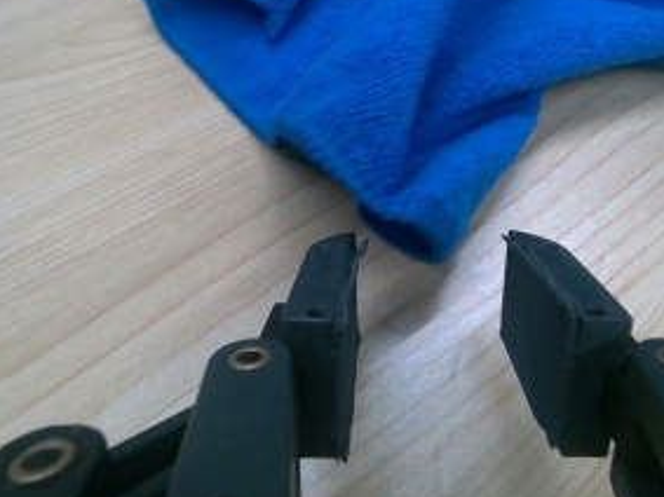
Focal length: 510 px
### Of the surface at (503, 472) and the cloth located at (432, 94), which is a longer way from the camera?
cloth located at (432, 94)

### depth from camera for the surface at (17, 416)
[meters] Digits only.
0.120

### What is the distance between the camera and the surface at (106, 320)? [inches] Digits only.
5.1

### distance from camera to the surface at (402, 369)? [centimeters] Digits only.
11.7

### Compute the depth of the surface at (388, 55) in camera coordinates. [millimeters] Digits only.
127

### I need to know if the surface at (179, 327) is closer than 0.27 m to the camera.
Yes.

